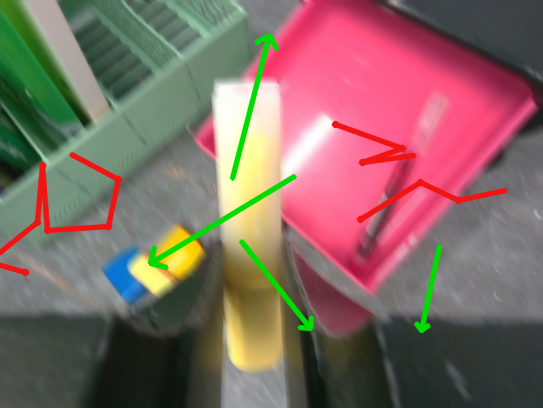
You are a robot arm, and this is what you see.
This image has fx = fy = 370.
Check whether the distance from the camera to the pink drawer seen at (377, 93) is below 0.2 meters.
No
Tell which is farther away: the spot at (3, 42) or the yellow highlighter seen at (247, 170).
The spot at (3, 42)
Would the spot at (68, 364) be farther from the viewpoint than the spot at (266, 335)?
No
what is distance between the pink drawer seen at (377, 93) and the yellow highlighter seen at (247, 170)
0.198 meters
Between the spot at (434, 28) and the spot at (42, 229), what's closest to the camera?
The spot at (434, 28)
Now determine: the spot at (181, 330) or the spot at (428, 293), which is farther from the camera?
The spot at (428, 293)
